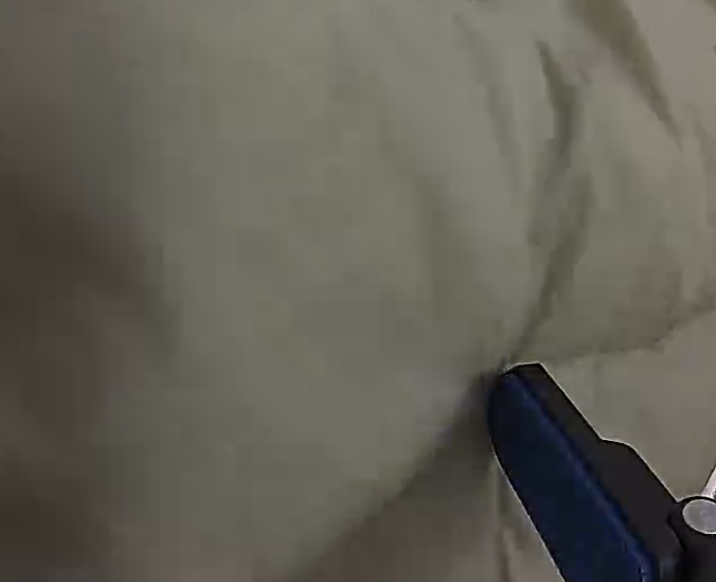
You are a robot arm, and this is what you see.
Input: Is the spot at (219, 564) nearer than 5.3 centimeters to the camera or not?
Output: No
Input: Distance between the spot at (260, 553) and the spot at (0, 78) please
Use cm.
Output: 6.9 centimeters
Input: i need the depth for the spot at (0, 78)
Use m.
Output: 0.062 meters
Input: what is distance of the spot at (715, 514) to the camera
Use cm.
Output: 8.0 centimeters
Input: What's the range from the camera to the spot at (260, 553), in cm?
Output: 9.0 centimeters
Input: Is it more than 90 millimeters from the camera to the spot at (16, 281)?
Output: No
